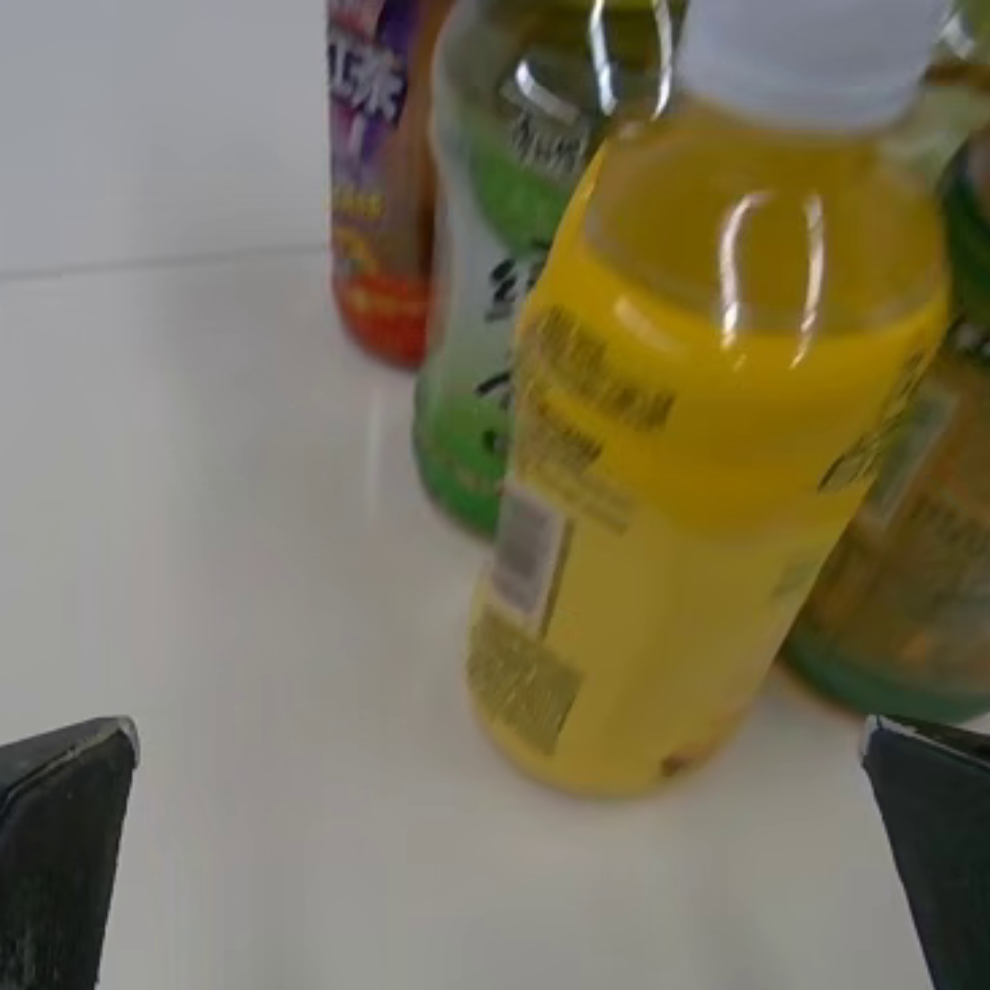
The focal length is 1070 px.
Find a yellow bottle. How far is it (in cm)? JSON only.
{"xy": [735, 322], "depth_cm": 14.1}
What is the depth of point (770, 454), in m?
0.15
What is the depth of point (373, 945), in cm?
20.0
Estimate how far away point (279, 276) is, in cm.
33.7
